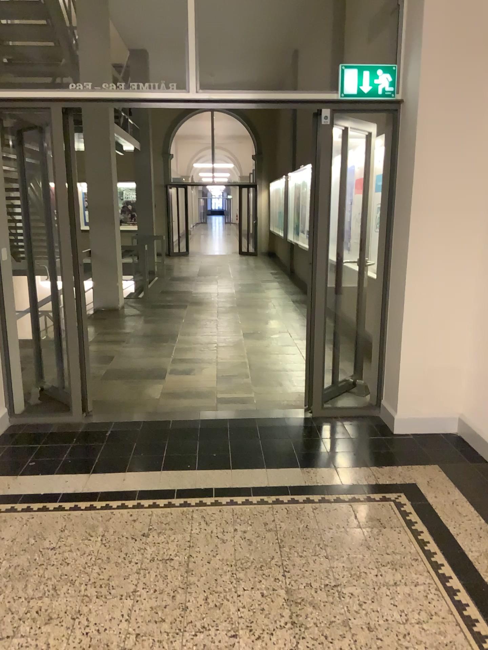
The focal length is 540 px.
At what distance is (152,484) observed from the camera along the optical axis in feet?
9.40

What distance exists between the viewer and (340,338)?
14.2ft

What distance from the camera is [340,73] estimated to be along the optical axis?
3492 mm

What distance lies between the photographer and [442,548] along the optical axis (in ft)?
7.82

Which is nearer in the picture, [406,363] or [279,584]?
[279,584]

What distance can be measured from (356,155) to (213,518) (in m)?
2.97

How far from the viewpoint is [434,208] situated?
3.37m

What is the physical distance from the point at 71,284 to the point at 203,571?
215cm

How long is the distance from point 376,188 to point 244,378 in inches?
75.4

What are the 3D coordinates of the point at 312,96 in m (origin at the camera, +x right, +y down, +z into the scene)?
(0.44, -1.39, 3.38)

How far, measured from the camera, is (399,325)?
347 centimetres

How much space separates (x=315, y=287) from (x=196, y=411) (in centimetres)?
128

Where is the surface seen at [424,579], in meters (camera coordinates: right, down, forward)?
(0.74, 1.06, 2.19)

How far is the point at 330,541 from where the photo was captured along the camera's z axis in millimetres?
2445

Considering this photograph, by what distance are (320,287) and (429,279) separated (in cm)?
79

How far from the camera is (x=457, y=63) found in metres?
3.22

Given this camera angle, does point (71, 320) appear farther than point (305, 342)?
No

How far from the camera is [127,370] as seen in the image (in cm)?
482

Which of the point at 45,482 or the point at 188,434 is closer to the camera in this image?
the point at 45,482

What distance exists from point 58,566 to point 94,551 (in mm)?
159

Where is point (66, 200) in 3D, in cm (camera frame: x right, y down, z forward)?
(-115, -76, 351)

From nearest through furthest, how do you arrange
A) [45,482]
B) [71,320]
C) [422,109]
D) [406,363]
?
[45,482], [422,109], [406,363], [71,320]

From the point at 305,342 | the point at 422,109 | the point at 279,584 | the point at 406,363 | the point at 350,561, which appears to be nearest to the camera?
the point at 279,584
